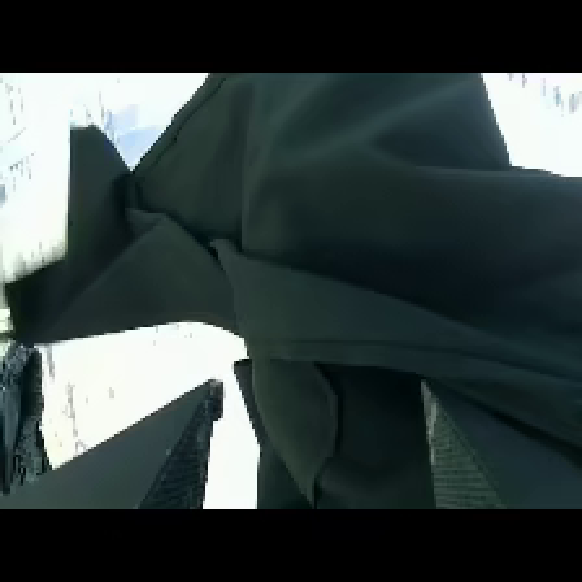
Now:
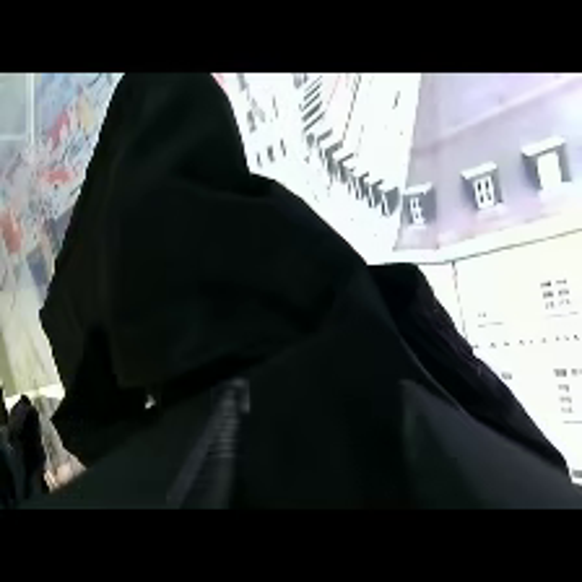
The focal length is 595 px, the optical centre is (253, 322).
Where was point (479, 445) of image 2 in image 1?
on the gripper
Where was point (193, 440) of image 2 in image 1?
on the gripper
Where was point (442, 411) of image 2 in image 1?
on the gripper
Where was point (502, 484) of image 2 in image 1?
on the gripper
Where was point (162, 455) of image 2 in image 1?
on the gripper
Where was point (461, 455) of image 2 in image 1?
on the gripper
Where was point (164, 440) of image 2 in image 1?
on the gripper
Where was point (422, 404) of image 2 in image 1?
on the gripper
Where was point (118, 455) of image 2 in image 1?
on the gripper
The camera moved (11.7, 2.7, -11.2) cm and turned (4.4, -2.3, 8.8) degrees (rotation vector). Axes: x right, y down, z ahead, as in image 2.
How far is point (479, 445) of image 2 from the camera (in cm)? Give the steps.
In image 1: it moves with the camera, so can't triangulate
Estimated depth ≈ 12.0 cm
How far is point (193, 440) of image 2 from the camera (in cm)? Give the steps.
In image 1: it moves with the camera, so can't triangulate
Estimated depth ≈ 12.6 cm
